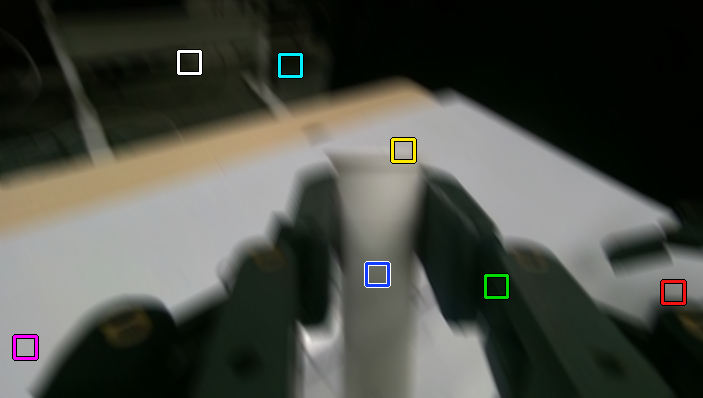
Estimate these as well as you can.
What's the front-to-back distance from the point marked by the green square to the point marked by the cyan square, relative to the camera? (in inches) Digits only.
79.7
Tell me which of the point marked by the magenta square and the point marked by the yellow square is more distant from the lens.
point marked by the yellow square
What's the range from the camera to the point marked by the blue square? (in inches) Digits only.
3.9
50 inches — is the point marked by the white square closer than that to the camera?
no
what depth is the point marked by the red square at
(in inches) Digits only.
12.9
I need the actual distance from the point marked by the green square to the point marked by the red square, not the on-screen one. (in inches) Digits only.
14.9
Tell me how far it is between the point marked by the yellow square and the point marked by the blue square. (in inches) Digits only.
13.9
